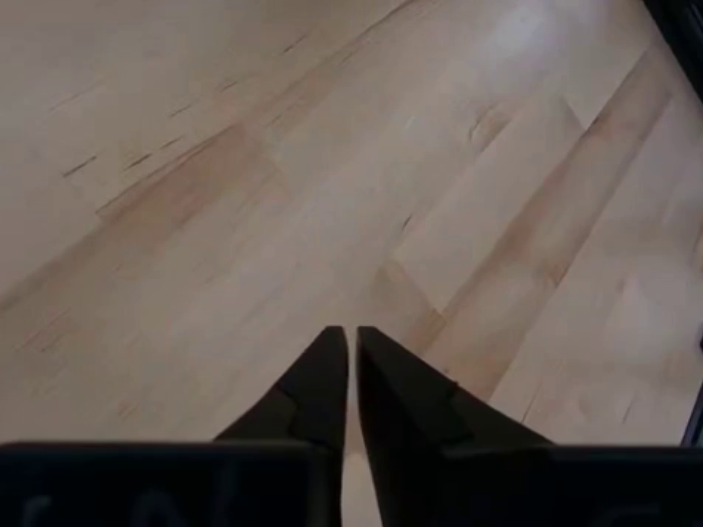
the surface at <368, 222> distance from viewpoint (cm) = 23.1
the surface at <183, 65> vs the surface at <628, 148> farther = surface at <628, 148>
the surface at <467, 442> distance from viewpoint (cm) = 5.9
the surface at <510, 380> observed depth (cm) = 26.2
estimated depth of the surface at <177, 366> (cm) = 17.3
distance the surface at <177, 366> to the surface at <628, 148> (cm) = 34.9
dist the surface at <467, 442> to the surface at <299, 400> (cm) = 2.3
